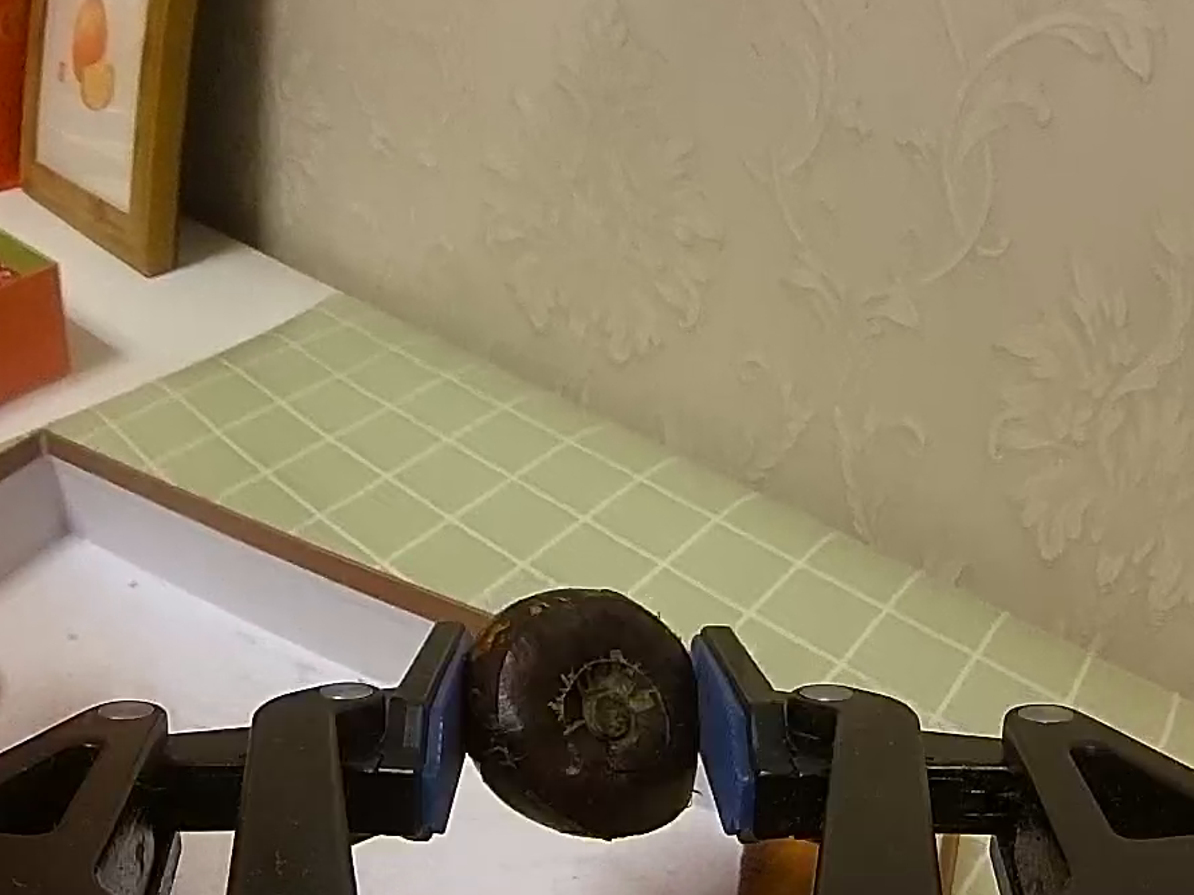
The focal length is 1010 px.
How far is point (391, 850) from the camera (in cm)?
25.4
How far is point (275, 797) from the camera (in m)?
0.075
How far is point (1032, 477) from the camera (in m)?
0.364
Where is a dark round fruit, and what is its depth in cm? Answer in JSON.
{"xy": [581, 695], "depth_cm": 12.4}
